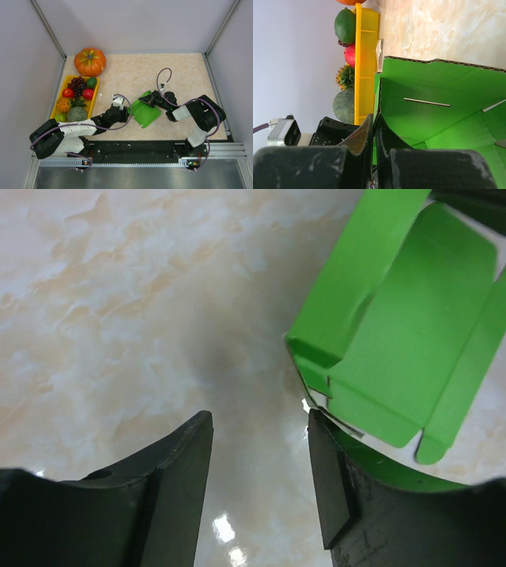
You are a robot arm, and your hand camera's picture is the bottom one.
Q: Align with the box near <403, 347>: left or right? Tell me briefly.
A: Right, no doubt.
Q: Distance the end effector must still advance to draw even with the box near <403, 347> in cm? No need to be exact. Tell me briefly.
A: 7 cm along the approach axis.
